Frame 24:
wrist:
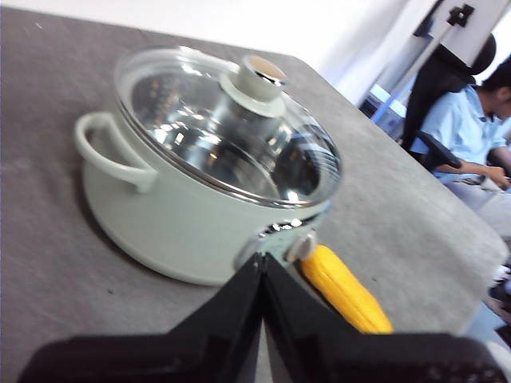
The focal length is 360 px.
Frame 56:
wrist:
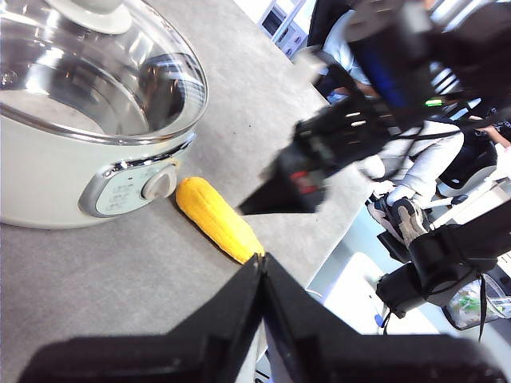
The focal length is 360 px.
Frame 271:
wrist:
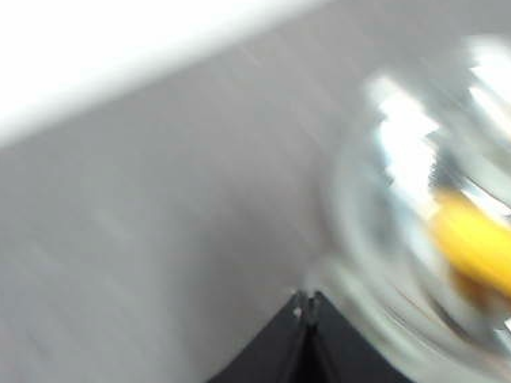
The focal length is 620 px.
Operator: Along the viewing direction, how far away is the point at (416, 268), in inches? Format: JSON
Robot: {"estimate_in": 17.0}
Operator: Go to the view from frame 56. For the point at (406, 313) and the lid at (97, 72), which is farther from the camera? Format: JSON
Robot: {"estimate": "point at (406, 313)"}
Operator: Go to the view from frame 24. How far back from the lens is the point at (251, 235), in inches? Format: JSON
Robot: {"estimate_in": 11.9}
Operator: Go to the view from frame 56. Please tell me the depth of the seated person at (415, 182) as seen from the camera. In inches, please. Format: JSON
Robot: {"estimate_in": 66.7}
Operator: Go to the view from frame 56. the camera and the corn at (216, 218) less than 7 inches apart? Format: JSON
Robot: {"estimate": false}
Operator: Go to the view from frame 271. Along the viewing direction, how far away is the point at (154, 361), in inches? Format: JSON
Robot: {"estimate_in": 20.1}
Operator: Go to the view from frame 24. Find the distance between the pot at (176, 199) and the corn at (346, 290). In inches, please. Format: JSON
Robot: {"estimate_in": 9.5}
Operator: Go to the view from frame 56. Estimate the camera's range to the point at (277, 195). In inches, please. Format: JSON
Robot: {"estimate_in": 13.9}
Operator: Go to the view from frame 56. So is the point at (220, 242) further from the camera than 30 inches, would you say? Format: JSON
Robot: {"estimate": false}
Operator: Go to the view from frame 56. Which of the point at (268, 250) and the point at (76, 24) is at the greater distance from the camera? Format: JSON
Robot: {"estimate": "point at (268, 250)"}
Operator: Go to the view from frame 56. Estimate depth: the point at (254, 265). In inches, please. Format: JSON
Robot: {"estimate_in": 4.6}
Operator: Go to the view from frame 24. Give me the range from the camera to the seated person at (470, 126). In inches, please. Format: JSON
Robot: {"estimate_in": 64.0}
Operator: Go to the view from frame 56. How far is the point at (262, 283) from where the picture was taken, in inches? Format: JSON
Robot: {"estimate_in": 4.3}
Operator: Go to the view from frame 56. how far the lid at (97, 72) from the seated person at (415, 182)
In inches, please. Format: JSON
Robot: {"estimate_in": 62.1}
